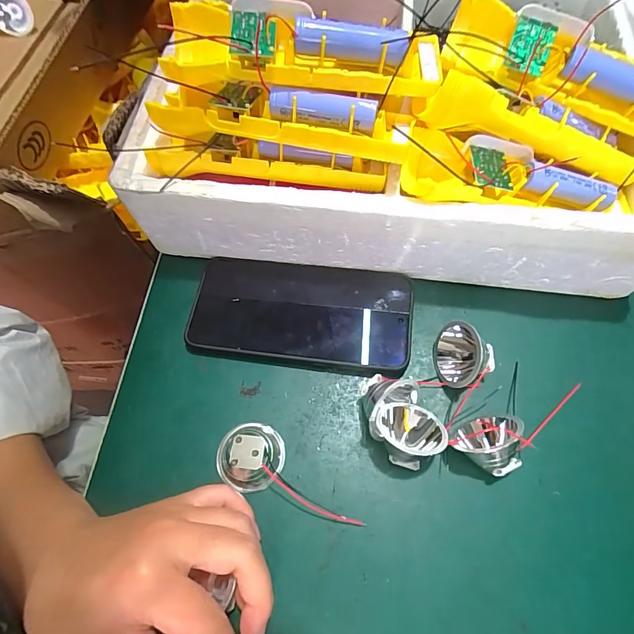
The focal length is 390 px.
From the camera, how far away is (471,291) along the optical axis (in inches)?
12.27

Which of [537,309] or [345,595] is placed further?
[537,309]

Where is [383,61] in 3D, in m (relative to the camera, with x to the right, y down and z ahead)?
(0.040, -0.152, 0.239)

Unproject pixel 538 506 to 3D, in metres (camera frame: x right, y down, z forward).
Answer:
(0.140, 0.120, 0.244)

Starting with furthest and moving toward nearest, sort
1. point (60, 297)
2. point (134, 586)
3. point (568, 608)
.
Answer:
point (60, 297) > point (568, 608) > point (134, 586)

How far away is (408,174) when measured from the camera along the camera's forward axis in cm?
26.6

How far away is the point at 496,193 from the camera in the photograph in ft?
0.83

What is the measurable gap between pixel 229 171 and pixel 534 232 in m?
0.21

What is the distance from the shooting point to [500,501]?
24.6 centimetres

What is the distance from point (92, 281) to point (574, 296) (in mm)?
502

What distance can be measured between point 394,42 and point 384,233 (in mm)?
108

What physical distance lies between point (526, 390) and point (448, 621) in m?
0.15

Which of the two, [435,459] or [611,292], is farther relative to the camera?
[611,292]

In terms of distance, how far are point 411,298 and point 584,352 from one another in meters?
0.13

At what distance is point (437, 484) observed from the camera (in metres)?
0.25

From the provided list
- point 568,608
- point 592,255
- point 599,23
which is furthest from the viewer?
point 599,23

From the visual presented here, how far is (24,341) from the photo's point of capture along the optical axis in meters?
0.34

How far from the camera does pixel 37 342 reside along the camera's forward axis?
1.162ft

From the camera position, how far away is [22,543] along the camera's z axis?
204 mm

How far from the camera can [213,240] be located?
305 millimetres

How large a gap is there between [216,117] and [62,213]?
19.8cm

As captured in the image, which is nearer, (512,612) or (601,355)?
(512,612)

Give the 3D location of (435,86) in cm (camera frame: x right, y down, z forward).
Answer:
(7.1, -13.8, 23.8)
